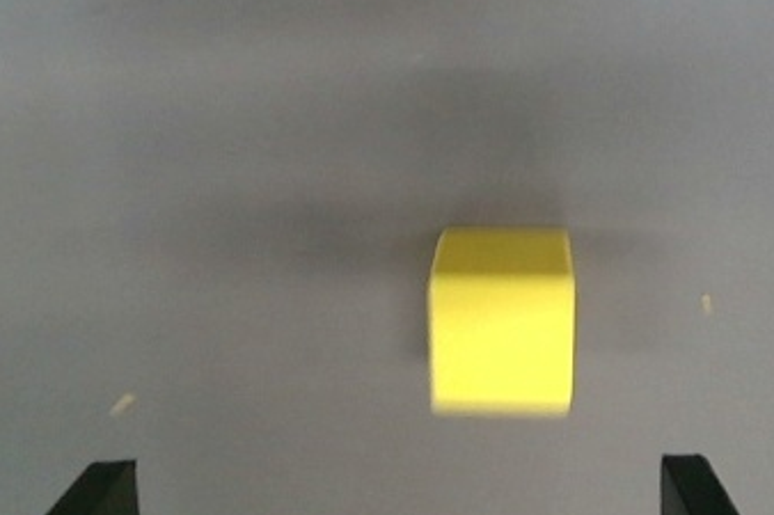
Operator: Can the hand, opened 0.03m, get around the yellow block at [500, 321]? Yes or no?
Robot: no
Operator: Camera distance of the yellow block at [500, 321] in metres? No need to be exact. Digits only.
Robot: 0.30
